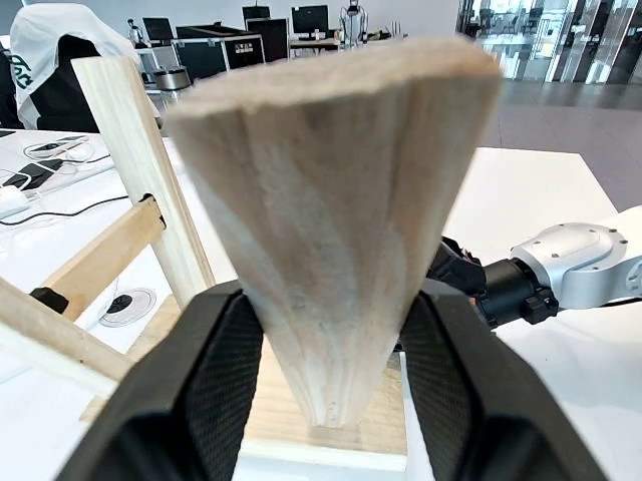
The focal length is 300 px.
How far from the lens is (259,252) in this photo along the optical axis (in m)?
0.06

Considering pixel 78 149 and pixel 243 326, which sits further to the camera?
pixel 78 149

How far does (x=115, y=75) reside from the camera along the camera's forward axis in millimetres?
189

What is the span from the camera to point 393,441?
0.658 ft

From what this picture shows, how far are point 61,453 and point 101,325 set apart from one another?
0.433ft

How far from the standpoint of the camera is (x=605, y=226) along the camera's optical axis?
0.761 ft

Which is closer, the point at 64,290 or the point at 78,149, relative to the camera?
the point at 64,290

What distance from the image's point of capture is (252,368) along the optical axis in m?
0.08

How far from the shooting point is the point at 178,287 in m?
0.28

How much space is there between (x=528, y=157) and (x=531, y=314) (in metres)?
0.51

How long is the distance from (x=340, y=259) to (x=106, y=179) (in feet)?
2.52

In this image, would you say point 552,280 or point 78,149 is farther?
point 78,149

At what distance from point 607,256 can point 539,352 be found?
0.11 m

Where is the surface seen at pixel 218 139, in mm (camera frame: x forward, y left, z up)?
(51, 18, 20)

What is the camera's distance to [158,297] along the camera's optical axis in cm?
35.5

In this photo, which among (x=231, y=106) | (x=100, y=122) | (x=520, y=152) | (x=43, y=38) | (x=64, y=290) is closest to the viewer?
(x=231, y=106)

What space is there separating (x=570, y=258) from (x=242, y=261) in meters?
0.25

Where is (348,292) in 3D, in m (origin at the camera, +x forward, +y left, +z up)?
(0.069, -0.005, -0.007)

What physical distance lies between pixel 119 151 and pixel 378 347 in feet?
0.76

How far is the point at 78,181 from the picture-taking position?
2.108 feet

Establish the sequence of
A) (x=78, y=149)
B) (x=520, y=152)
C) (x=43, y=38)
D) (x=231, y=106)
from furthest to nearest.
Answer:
(x=43, y=38) → (x=78, y=149) → (x=520, y=152) → (x=231, y=106)

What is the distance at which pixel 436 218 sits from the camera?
6.2 centimetres

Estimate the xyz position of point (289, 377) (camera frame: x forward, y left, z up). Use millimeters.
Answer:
(110, 14, -42)
